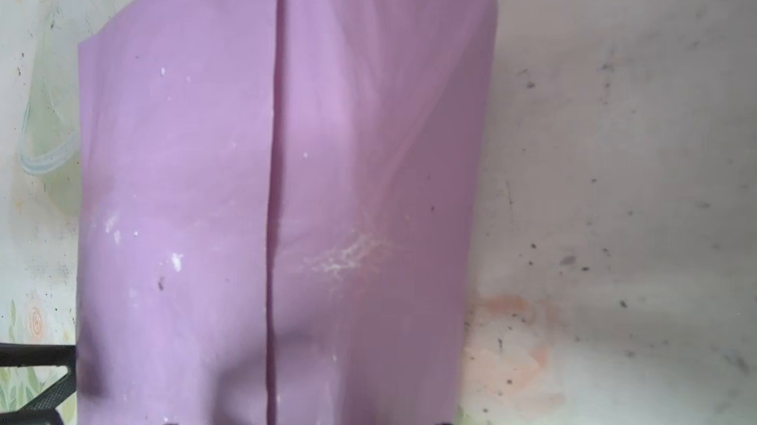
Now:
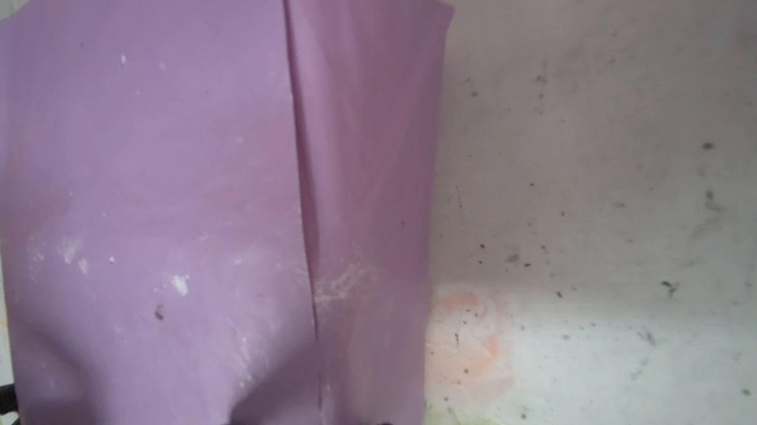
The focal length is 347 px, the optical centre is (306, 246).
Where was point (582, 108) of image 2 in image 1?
[657, 97]
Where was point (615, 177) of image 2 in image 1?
[697, 174]
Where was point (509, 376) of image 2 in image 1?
[559, 392]
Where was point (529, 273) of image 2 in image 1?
[587, 278]
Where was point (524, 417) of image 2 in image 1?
out of view
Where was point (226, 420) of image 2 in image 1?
moved
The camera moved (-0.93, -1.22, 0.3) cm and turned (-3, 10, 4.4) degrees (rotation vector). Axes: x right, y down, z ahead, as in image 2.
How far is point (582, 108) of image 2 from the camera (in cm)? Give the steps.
Match in image 1: (657, 97)
Lens distortion: small, but non-square pixels can throw off triangulation
Estimated depth: about 11.3 cm
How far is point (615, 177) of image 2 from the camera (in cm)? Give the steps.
Match in image 1: (697, 174)
Lens distortion: small
Without the rotation = (697, 174) rotated by (3, -10, -4.4) degrees = (579, 144)
Disparity in x = 579 - 615 = -36 px
Pixels from centre = 579 - 306 = 273 px
Depth = (focal length * move right - pixels from centre * move ahead) / disparity = (347 * (-0.93) - 273 * 0.3) / (-36) = (-322.71 - 81.9) / (-36) = -404.61 / (-36) = 11.2 cm
